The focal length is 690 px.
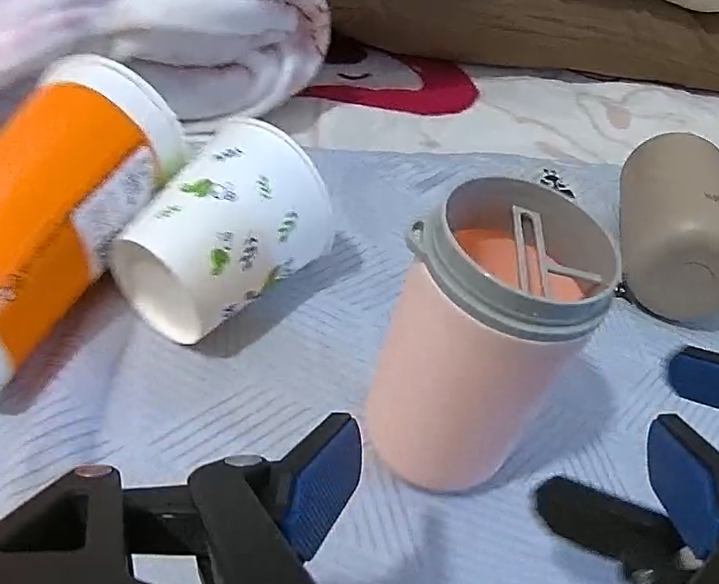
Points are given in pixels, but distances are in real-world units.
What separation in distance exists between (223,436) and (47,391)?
0.072m

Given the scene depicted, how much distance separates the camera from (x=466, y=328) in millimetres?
195

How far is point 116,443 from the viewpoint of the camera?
9.61 inches

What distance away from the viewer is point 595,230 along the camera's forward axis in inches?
8.21

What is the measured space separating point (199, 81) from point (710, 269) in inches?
12.12

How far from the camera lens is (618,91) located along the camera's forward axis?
616 millimetres

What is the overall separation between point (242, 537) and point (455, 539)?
18.4 cm

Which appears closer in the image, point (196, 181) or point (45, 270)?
point (45, 270)

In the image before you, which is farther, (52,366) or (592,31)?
(592,31)

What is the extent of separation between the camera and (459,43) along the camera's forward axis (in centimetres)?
54.0

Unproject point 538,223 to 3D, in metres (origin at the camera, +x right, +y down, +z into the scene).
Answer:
(0.057, -0.022, 0.214)

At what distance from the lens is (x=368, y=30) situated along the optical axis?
508mm

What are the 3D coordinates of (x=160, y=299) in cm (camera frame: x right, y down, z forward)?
(-8.2, 0.4, 27.5)

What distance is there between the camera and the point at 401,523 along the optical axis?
0.249 meters

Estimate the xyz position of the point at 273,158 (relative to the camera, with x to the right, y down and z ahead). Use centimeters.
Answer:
(-3.7, -5.5, 28.2)

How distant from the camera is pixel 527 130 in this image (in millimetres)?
520

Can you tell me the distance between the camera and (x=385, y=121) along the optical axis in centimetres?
47.7

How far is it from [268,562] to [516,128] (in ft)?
1.605

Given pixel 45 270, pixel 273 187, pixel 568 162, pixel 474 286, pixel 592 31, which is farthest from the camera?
pixel 592 31

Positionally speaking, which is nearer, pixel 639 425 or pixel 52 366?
pixel 52 366

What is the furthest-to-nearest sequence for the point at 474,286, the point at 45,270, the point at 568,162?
the point at 568,162 > the point at 45,270 > the point at 474,286

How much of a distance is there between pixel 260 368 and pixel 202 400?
3.0 cm

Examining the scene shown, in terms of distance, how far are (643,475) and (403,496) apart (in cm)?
11.6
